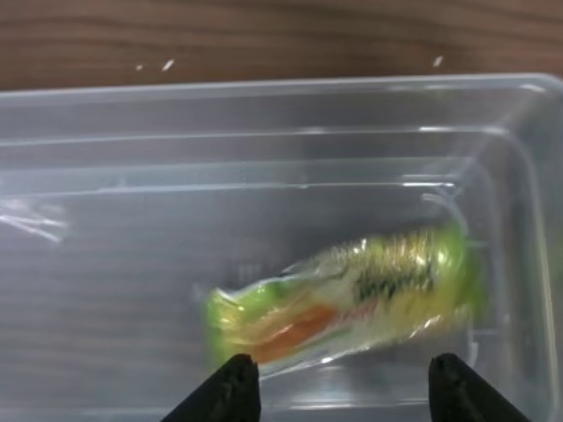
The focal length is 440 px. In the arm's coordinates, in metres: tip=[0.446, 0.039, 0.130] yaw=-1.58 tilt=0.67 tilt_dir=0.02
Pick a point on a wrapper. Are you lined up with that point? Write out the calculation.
Wrapper: at (383, 290)
Spot straight below the gripper: (342, 345)
Offset right in the image ~ 0.020 m
Offset up in the image ~ 0.026 m
Image right, in the arm's axes = (cos(yaw), sin(yaw)) = (cos(-1.58), sin(-1.58)) = (-0.009, -1.000)
Image up, in the arm's axes = (-sin(yaw), cos(yaw)) = (1.000, -0.009)
Move = offset right * image right + offset up * image up = 0.020 * (-0.009, -1.000) + 0.026 * (1.000, -0.009) = (0.026, -0.020) m
Target = tip + move = (0.446, 0.039) + (0.026, -0.020) = (0.472, 0.019) m
Distance to move = sqrt(0.026**2 + (-0.020)**2) = 0.033 m
Lined up (within 0.02 m)? 0.033 >= 0.02, so no
